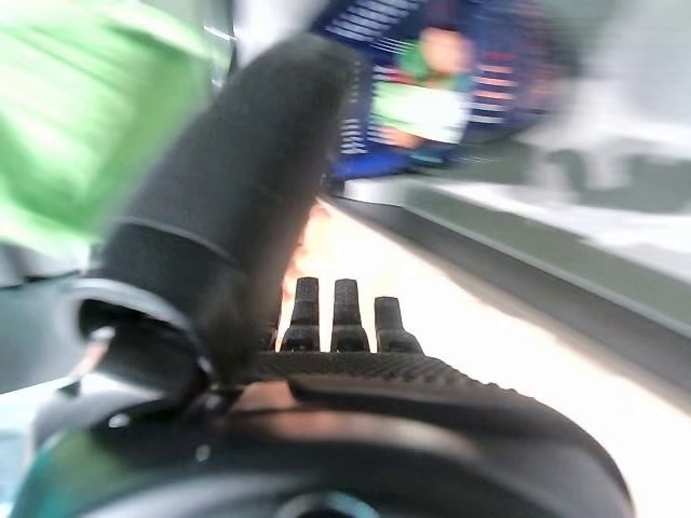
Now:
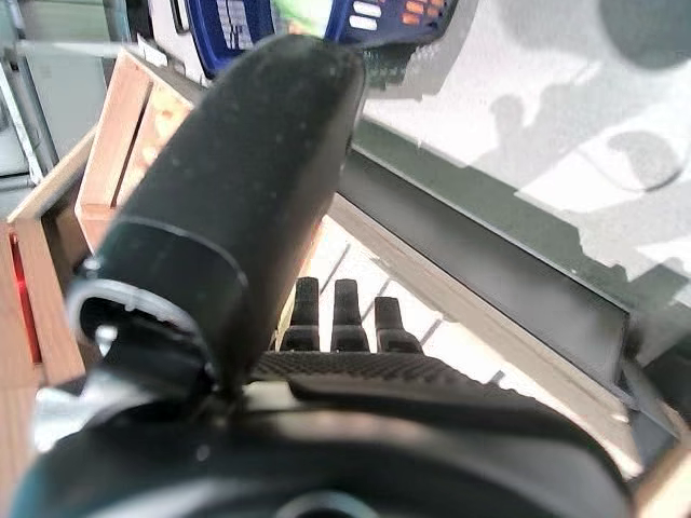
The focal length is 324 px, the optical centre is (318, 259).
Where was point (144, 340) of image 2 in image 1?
on the gripper
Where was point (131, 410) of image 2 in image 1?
on the gripper
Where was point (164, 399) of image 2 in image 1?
on the gripper
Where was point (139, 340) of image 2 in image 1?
on the gripper
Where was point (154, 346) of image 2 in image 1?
on the gripper
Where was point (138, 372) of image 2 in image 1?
on the gripper
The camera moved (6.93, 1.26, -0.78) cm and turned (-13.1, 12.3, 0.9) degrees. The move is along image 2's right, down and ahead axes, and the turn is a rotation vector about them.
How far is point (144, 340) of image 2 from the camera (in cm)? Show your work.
Same point in image 1: it moves with the camera, so can't triangulate
Estimated depth ≈ 5.5 cm
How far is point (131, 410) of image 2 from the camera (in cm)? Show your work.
Same point in image 1: it moves with the camera, so can't triangulate
Estimated depth ≈ 5.2 cm
